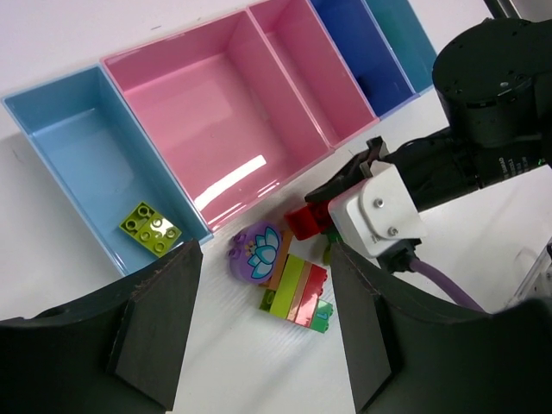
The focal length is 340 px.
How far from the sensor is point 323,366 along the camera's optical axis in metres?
0.38

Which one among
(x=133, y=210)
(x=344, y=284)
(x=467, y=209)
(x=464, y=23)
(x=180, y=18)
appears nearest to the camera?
(x=344, y=284)

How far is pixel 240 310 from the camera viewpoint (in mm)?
350

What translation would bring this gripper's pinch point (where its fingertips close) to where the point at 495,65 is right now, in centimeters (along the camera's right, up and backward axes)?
(12.7, 9.7, -3.7)

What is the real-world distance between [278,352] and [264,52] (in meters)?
0.31

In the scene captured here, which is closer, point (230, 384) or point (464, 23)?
point (230, 384)

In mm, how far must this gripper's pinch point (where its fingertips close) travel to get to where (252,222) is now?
221

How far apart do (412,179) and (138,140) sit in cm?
23.0

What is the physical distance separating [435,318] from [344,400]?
14.81 inches

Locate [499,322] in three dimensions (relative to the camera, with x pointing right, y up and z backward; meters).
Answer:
(0.027, -0.014, -0.041)

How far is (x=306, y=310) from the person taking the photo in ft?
1.14

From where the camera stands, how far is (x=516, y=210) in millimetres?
553

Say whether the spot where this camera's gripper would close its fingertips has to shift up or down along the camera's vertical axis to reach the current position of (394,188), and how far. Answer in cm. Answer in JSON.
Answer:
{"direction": "up", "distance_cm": 3.0}

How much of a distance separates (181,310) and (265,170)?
0.893 ft

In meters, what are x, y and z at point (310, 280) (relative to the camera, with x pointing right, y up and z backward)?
(0.033, -0.077, -0.354)

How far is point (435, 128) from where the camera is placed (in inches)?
20.01

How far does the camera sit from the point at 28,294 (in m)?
0.28

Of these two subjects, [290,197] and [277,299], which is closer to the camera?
[277,299]

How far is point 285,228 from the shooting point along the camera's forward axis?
38.4 cm

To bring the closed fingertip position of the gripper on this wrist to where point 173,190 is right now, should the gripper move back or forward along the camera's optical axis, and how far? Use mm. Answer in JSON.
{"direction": "forward", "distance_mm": 139}

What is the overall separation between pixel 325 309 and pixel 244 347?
92 millimetres

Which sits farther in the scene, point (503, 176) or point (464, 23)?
point (464, 23)

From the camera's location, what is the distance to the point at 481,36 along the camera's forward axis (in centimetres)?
19.5

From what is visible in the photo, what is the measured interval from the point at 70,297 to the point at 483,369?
32.9 centimetres

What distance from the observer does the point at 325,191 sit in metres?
0.33

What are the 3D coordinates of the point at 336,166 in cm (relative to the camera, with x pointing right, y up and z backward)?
(7.2, 5.1, -42.5)

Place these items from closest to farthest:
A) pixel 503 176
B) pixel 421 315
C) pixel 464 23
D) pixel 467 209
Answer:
pixel 421 315
pixel 503 176
pixel 467 209
pixel 464 23
